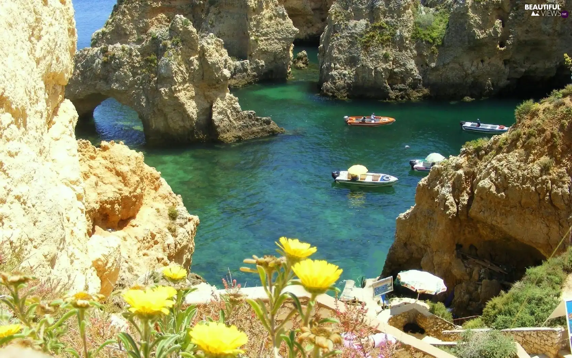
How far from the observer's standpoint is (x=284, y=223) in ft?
90.3

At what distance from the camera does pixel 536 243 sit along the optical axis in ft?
54.6

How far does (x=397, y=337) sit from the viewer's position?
21.3ft

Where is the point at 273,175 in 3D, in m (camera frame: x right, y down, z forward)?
(-0.75, -0.19, 33.12)

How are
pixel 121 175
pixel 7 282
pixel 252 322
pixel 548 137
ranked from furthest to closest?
pixel 548 137 → pixel 121 175 → pixel 252 322 → pixel 7 282

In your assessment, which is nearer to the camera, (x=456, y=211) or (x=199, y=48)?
(x=456, y=211)

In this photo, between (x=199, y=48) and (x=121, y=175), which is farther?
(x=199, y=48)

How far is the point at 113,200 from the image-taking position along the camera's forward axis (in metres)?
13.0

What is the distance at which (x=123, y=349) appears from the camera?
373cm

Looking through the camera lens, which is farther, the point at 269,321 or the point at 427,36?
the point at 427,36

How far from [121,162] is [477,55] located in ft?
131

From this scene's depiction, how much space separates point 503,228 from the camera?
56.1 ft

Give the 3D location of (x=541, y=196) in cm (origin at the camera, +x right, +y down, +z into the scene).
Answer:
(736, 50, 1623)

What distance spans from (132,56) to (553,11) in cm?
3284

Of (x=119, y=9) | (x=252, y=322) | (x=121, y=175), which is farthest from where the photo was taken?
(x=119, y=9)

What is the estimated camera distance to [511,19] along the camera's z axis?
45.5 metres

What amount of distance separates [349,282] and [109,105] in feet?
110

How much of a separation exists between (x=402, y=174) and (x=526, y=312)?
20114 millimetres

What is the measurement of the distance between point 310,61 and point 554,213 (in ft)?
157

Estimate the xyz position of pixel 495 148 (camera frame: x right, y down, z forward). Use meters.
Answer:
(6.53, -0.95, 17.53)

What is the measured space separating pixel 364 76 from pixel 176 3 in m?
23.2

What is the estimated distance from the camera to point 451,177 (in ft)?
60.4

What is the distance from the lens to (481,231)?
60.3ft
